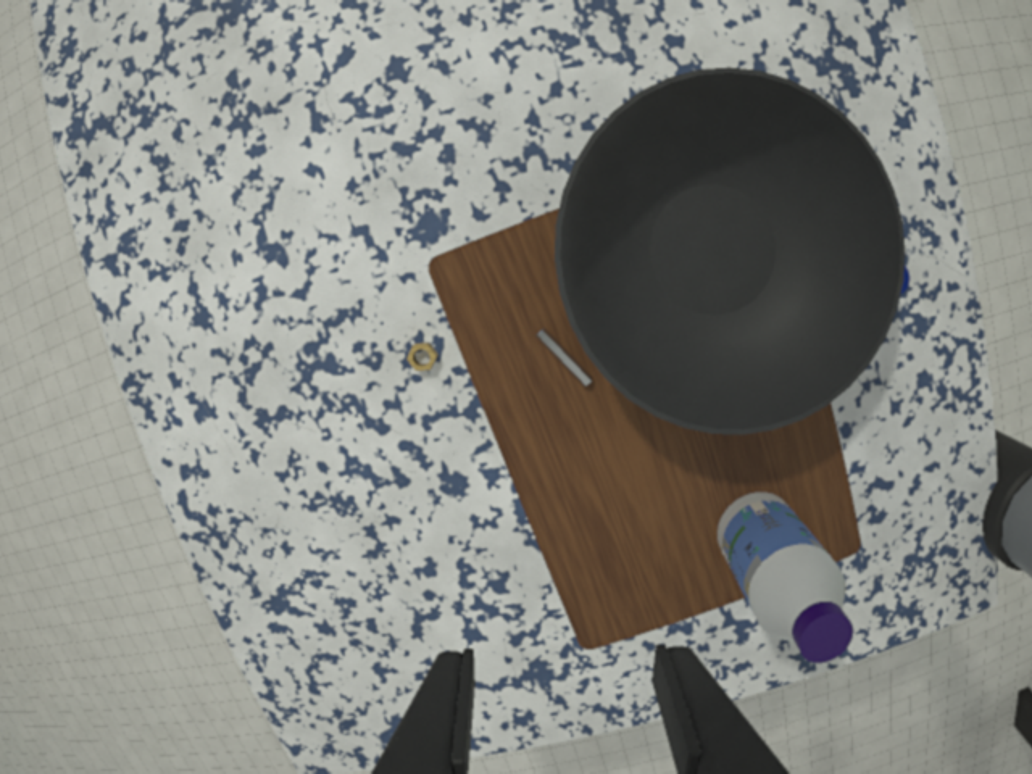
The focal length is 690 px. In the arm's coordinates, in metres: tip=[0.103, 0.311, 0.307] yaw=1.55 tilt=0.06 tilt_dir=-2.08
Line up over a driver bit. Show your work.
Driver bit: at (565, 357)
Where the gripper would land: (555, 371)
Offset right in the image: about 0.006 m
Offset up in the image: about 0.010 m
Image right, in the arm's axes = (cos(yaw), sin(yaw)) = (cos(1.55), sin(1.55)) = (0.021, 1.000)
Image up, in the arm's axes = (-sin(yaw), cos(yaw)) = (-1.000, 0.021)
Move = offset right * image right + offset up * image up = 0.006 * (0.021, 1.000) + 0.010 * (-1.000, 0.021) = (-0.010, 0.006) m
Goal = tip + move = (0.103, 0.311) + (-0.010, 0.006) = (0.093, 0.317) m
Length of the move = sqrt((-0.010)^2 + 0.006^2) = 0.012 m
Lined up before the move (within 0.02 m)? 0.012 < 0.02, so yes
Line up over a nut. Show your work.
Nut: at (416, 363)
Where the gripper would land: (555, 371)
Offset right in the image: about -0.085 m
Offset up in the image: about 0.005 m
Image right, in the arm's axes = (cos(yaw), sin(yaw)) = (cos(1.55), sin(1.55)) = (0.021, 1.000)
Image up, in the arm's axes = (-sin(yaw), cos(yaw)) = (-1.000, 0.021)
Move = offset right * image right + offset up * image up = -0.085 * (0.021, 1.000) + 0.005 * (-1.000, 0.021) = (-0.007, -0.085) m
Goal = tip + move = (0.103, 0.311) + (-0.007, -0.085) = (0.096, 0.226) m
Length of the move = sqrt((-0.007)^2 + (-0.085)^2) = 0.085 m
Lined up before the move (within 0.02 m)? 0.085 >= 0.02, so no
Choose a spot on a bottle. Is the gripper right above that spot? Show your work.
Bottle: at (786, 576)
Where the gripper would land: (555, 371)
Offset right in the image: about 0.125 m
Offset up in the image: about -0.088 m
Image right, in the arm's axes = (cos(yaw), sin(yaw)) = (cos(1.55), sin(1.55)) = (0.021, 1.000)
Image up, in the arm's axes = (-sin(yaw), cos(yaw)) = (-1.000, 0.021)
Move = offset right * image right + offset up * image up = 0.125 * (0.021, 1.000) + (-0.088) * (-1.000, 0.021) = (0.091, 0.123) m
Goal = tip + move = (0.103, 0.311) + (0.091, 0.123) = (0.194, 0.434) m
Length of the move = sqrt(0.091^2 + 0.123^2) = 0.153 m
Lined up (within 0.02 m)? 0.153 >= 0.02, so no
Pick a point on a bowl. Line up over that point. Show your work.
Bowl: at (729, 250)
Where the gripper would land: (555, 371)
Offset right in the image: about 0.106 m
Offset up in the image: about 0.077 m
Image right, in the arm's axes = (cos(yaw), sin(yaw)) = (cos(1.55), sin(1.55)) = (0.021, 1.000)
Image up, in the arm's axes = (-sin(yaw), cos(yaw)) = (-1.000, 0.021)
Move = offset right * image right + offset up * image up = 0.106 * (0.021, 1.000) + 0.077 * (-1.000, 0.021) = (-0.075, 0.108) m
Goal = tip + move = (0.103, 0.311) + (-0.075, 0.108) = (0.028, 0.419) m
Length of the move = sqrt((-0.075)^2 + 0.108^2) = 0.131 m
Lined up before the move (within 0.02 m)? 0.131 >= 0.02, so no
